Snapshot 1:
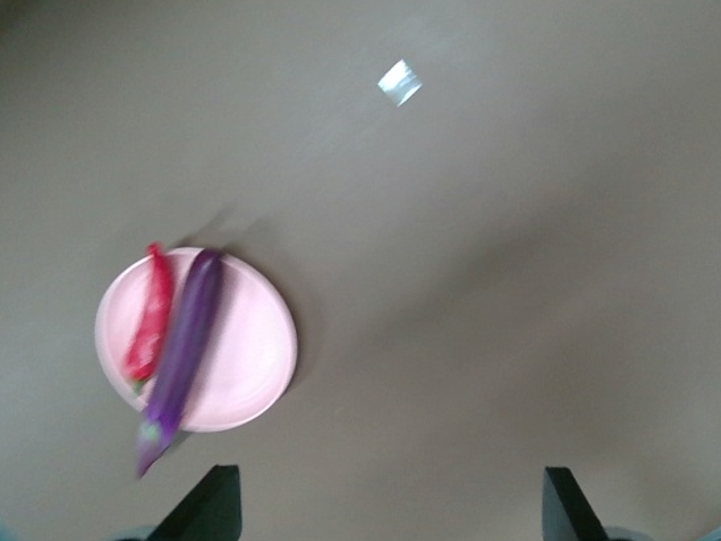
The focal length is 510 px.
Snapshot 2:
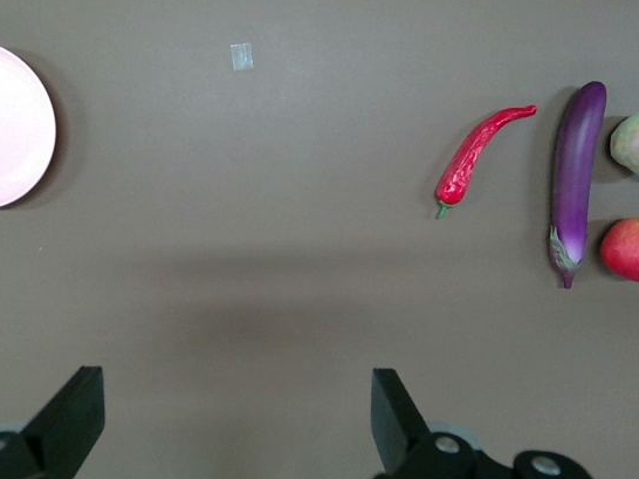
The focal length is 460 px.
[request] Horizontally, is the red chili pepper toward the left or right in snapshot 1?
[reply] Left
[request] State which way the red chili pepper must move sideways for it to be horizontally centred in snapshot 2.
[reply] Left
